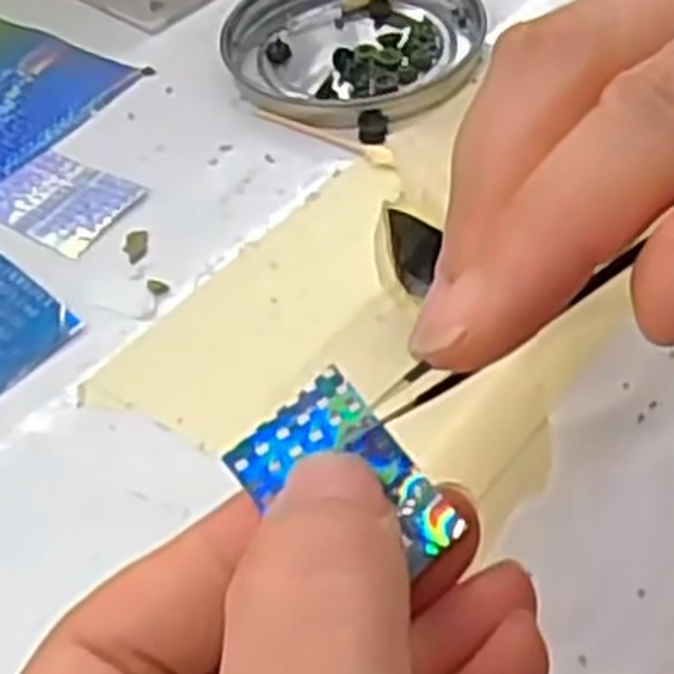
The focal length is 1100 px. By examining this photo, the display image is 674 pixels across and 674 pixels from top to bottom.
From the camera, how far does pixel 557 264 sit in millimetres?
135

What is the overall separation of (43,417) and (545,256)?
0.15 m

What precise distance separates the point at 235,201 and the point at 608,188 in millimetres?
174

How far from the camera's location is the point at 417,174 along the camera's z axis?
231 millimetres

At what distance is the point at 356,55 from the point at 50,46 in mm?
101

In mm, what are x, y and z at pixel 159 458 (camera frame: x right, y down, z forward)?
(-37, 25, 244)

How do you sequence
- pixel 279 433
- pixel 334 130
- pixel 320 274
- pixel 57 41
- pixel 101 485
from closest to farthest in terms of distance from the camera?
1. pixel 279 433
2. pixel 101 485
3. pixel 320 274
4. pixel 334 130
5. pixel 57 41

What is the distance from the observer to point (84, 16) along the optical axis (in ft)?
1.20

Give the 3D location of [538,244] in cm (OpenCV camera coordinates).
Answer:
(2.5, -1.2, 13.5)

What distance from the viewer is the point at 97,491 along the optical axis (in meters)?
0.24

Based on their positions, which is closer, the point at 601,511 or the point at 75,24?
the point at 601,511

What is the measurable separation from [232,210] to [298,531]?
0.18 m

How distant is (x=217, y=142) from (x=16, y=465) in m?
0.11

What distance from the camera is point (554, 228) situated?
13.4 centimetres

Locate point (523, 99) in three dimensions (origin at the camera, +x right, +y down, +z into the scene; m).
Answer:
(0.026, -0.033, 0.149)

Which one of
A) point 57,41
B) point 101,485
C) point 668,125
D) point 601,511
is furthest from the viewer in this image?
point 57,41

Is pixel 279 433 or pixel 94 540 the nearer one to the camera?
pixel 279 433

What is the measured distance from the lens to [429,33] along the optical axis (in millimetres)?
333

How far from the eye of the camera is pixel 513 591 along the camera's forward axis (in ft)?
0.50

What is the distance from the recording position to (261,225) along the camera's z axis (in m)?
0.29

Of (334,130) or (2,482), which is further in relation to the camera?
(334,130)

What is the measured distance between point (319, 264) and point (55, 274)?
0.217 ft

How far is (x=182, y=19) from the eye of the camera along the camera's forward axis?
1.177ft
